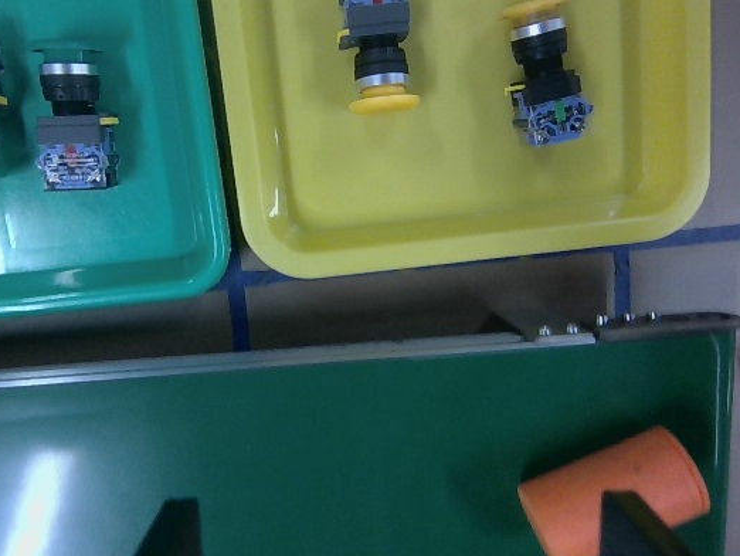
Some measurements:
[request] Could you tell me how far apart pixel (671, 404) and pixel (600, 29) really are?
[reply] 21.0 centimeters
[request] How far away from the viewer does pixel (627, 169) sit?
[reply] 39.1 centimeters
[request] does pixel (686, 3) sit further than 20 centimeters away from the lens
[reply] yes
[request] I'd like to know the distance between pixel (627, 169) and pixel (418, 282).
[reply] 13.9 centimeters
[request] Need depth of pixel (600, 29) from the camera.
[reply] 37.4 centimeters
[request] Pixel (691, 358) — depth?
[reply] 34.6 centimeters
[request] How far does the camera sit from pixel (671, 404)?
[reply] 34.9 centimeters
